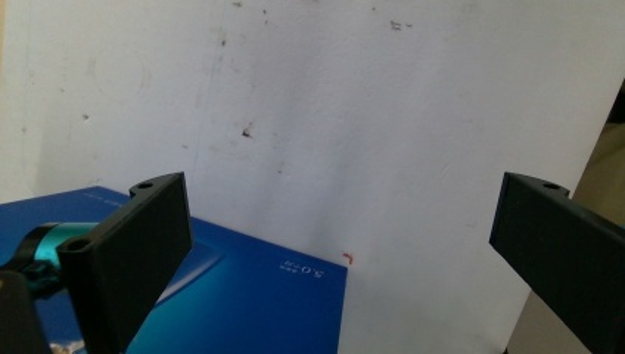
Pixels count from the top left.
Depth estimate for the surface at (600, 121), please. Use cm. I'd say 22.8 centimetres.
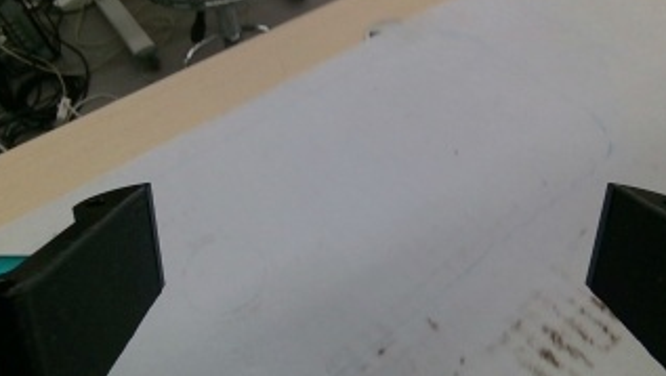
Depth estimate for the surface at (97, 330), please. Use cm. I'd say 7.3 centimetres.
